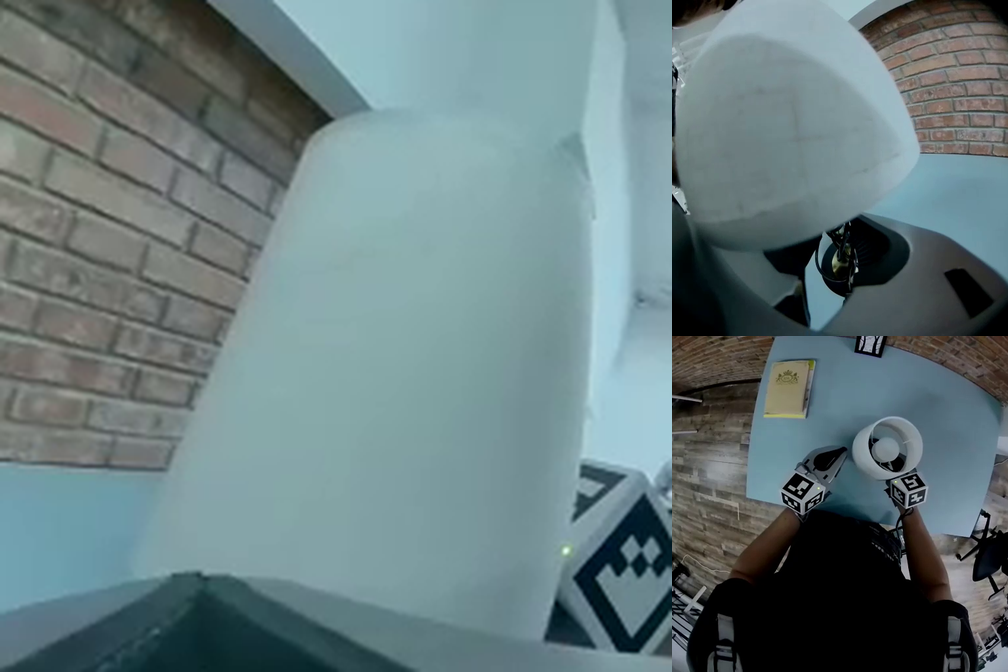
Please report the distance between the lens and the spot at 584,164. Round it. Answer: 100 cm
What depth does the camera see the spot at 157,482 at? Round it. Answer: 72 cm
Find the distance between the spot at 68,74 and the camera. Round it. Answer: 46 cm
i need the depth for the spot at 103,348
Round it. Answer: 61 cm
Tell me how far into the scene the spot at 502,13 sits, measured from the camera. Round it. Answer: 100 cm
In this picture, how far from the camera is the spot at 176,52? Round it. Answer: 57 cm
